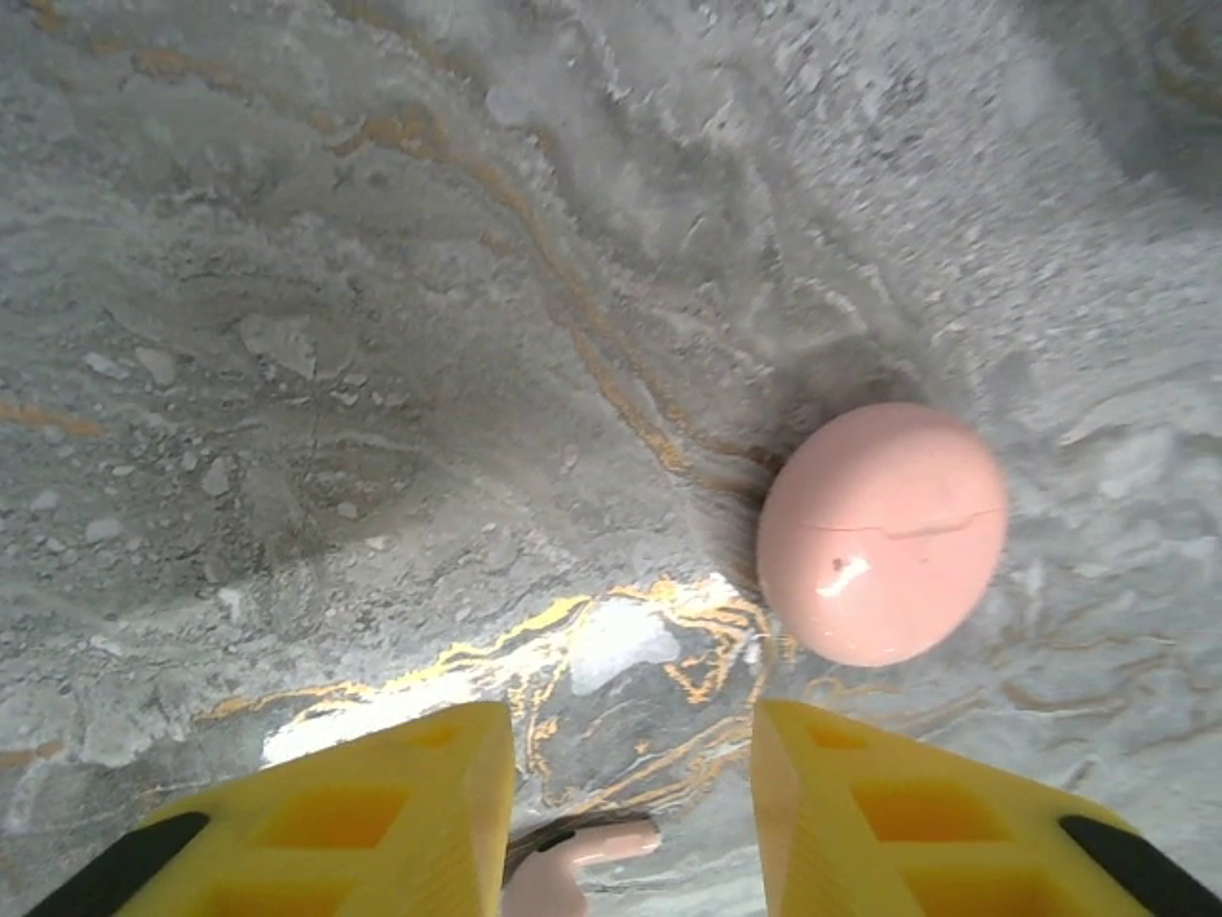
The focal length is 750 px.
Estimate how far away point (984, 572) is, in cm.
13.9
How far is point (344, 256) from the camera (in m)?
0.10
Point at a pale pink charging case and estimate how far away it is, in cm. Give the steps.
Location: (881, 543)
Edges: (820, 654), (941, 413)
Apparent size = sqrt((941 - 820)^2 + (654 - 413)^2) = 270 px
Actual size: about 4.8 cm
Distance = focal length * actual size / apparent size = 750 * 4.8 / 270 = 13.3 cm
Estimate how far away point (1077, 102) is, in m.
0.14
